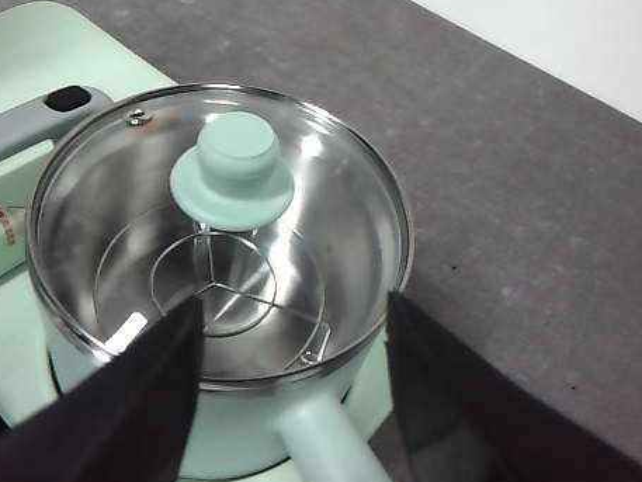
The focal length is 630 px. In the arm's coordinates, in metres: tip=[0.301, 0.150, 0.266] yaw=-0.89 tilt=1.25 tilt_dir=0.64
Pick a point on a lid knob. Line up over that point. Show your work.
Lid knob: pixel (233, 170)
Going straight down, the gripper lands: below the image
Gap right in the image ≈ -0.016 m
Gap up in the image ≈ 0.101 m
Image right, in the arm's axes = (cos(yaw), sin(yaw)) = (cos(-0.89), sin(-0.89)) = (0.629, -0.777)
Image up, in the arm's axes = (-sin(yaw), cos(yaw)) = (0.777, 0.629)
Move = gap right * image right + gap up * image up = -0.016 * (0.629, -0.777) + 0.101 * (0.777, 0.629) = (0.068, 0.076) m
Target = tip + move = (0.301, 0.150) + (0.068, 0.076) = (0.369, 0.226) m
Length of the move = sqrt(0.068^2 + 0.076^2) = 0.102 m
Lined up before moving (within 0.02 m)? 0.102 >= 0.02, so no
